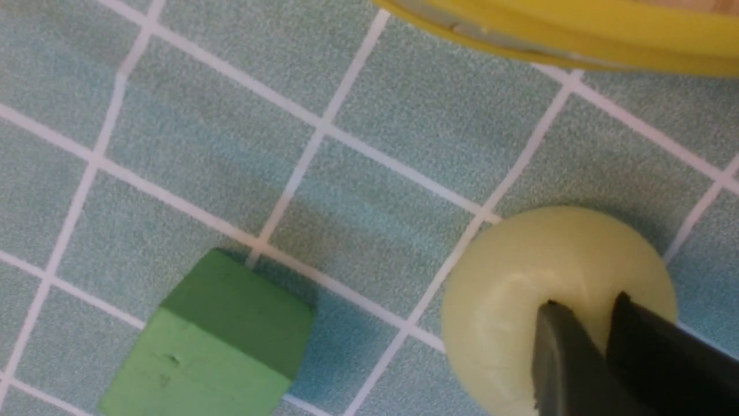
For my depth test, please say which of the surface at <447, 393> and the surface at <710, 400> is the farther object. -> the surface at <447, 393>
What is the distance between the green block at <225, 335> and the surface at <197, 372>, measured point to point? -> 0.4 inches
Along the viewing direction, how far away is the surface at <197, 372>? -> 4.7 inches
depth of the green block at <225, 335> -> 4.7 inches
Looking at this photo, what's the depth of the surface at <624, 290>? -> 4.3 inches
